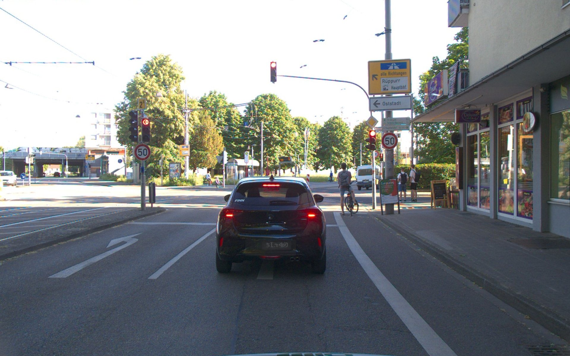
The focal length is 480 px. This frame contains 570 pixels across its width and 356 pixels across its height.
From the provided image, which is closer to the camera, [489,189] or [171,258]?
[171,258]

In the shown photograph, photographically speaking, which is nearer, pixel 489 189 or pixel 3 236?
pixel 3 236

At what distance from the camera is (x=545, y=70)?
30.4 feet

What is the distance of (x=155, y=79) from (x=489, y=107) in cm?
4873

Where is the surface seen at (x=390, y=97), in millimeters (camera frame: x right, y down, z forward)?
(3696, -2710, 17493)

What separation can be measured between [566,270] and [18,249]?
8.97m

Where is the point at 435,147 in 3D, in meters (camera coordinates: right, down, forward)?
(13.07, -2.34, 42.90)

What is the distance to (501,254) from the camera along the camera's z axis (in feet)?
26.3

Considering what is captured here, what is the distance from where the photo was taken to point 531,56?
7973 millimetres

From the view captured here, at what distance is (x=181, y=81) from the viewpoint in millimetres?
58732

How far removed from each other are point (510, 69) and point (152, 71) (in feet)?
181

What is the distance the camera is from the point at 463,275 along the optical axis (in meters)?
7.35

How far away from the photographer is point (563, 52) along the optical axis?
7.88 metres

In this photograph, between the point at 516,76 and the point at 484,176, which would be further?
the point at 484,176

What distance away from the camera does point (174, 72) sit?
195ft

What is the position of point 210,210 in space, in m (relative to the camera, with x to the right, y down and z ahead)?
(-3.14, 1.33, 18.89)

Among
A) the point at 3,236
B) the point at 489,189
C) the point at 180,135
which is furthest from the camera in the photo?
the point at 180,135

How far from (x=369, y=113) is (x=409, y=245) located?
1118 cm

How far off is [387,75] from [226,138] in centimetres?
5975

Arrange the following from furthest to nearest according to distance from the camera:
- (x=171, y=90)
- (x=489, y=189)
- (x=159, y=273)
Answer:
1. (x=171, y=90)
2. (x=489, y=189)
3. (x=159, y=273)

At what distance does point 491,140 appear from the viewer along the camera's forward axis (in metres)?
13.9

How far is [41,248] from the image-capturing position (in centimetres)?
917

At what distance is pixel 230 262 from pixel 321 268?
1377mm
